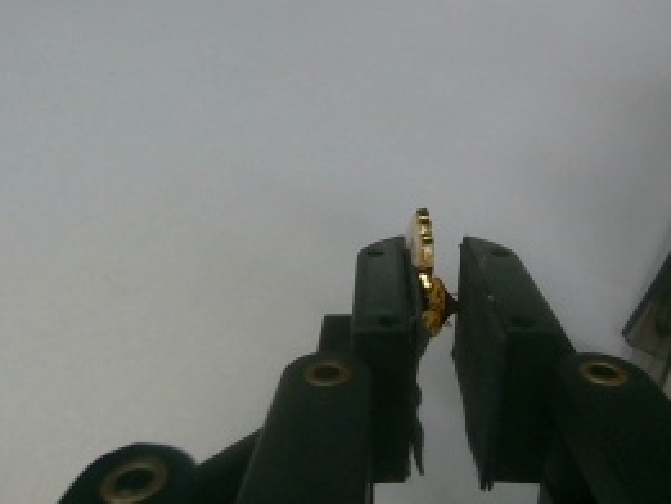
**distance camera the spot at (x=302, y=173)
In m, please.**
It's roughly 0.216 meters from the lens.

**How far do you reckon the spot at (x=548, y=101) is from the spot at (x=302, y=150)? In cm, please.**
Straight line: 10.0 centimeters.

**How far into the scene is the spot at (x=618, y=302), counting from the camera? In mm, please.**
Roughly 166 millimeters.

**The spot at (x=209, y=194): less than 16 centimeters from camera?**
No.

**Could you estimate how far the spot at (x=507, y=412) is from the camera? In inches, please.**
Maybe 3.0 inches.

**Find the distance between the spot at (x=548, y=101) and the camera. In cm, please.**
Close to 21.6 centimeters.

